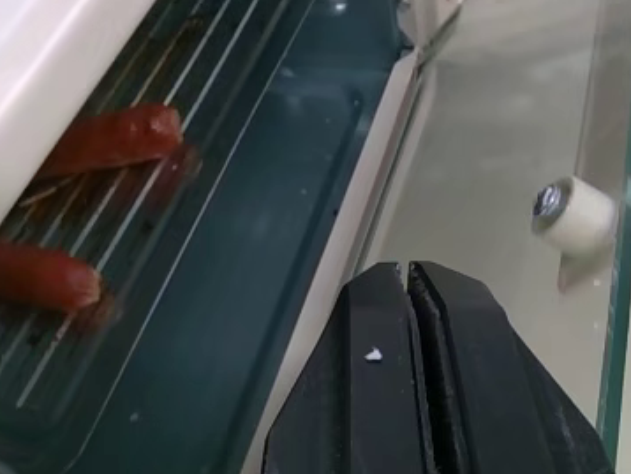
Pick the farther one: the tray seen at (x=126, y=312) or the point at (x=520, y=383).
The tray seen at (x=126, y=312) lies farther out.
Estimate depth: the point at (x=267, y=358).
Depth: 9.7 in.
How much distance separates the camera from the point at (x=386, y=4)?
That's 11.8 in.
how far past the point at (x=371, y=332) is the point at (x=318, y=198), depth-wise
Roughly 8.3 in.
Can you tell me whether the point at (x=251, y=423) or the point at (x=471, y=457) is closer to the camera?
The point at (x=471, y=457) is in front.
